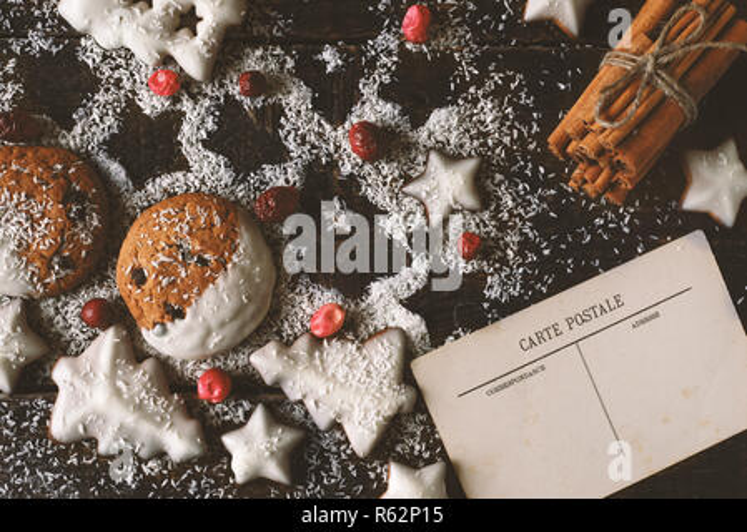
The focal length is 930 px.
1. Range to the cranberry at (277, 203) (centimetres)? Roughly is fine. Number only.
40
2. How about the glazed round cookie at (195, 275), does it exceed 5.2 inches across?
no
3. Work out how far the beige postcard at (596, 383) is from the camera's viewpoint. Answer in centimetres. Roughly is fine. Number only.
41
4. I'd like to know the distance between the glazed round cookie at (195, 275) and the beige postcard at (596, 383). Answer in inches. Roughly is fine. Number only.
7
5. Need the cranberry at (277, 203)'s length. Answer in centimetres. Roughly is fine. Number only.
2
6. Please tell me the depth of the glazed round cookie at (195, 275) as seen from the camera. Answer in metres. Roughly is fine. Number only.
0.39
